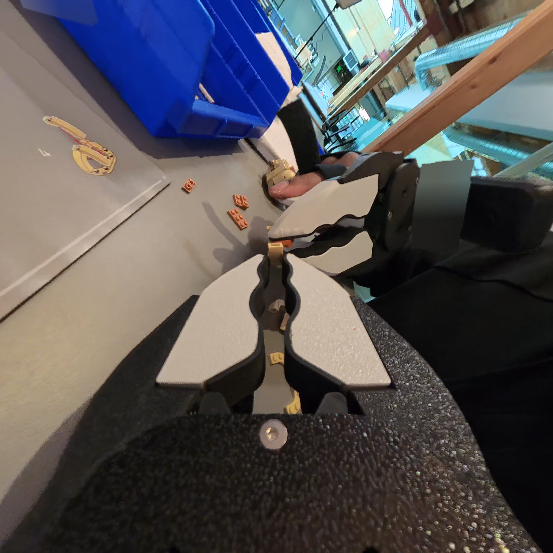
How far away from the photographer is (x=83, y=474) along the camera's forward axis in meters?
0.046

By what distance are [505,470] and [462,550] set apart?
236 millimetres

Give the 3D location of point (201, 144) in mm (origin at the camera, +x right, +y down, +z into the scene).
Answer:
(-89, -157, 277)

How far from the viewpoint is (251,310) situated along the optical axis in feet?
0.290

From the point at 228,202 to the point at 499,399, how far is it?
1.064 feet

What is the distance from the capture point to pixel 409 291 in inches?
13.43

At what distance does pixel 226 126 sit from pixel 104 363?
0.252m

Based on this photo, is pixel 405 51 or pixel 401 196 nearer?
pixel 401 196

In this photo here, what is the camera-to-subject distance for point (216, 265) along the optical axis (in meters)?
0.199

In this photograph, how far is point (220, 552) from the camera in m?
0.036

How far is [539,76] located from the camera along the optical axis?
111.69 inches

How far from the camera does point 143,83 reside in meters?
0.191

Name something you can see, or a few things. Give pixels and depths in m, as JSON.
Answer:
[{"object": "small tan build", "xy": [279, 173], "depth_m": 0.335}, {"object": "instruction sheet", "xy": [75, 185], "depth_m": 0.137}]

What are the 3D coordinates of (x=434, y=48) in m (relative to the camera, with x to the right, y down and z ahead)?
(2.886, -4.152, 4.231)

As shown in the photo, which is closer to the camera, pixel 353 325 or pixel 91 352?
pixel 353 325

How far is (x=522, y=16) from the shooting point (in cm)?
257.4

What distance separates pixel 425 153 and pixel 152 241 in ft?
18.650
